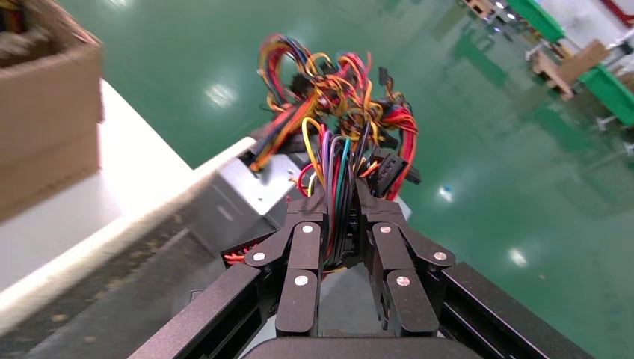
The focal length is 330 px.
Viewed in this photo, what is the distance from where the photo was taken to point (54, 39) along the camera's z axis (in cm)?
38.6

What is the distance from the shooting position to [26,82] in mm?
327

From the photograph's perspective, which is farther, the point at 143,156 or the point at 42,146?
the point at 143,156

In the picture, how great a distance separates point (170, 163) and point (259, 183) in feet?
1.209

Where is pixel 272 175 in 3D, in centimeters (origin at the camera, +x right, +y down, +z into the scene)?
(-4.8, -0.8, 33.5)

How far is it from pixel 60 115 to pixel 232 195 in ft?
0.848

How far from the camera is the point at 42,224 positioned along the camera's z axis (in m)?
0.470

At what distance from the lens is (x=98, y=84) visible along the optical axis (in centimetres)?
40.8

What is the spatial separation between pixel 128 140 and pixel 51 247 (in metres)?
0.220

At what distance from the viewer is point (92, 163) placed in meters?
0.511

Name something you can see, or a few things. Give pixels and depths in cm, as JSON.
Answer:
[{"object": "grey power supply", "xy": [231, 198], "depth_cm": 32.4}]

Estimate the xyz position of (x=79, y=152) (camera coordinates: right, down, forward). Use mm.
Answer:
(-349, -44, 471)

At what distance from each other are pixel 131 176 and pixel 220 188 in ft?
1.108

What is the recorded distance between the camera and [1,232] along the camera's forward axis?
441mm

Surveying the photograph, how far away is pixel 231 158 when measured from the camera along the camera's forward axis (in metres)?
0.323

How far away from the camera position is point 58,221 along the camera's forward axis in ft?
1.580
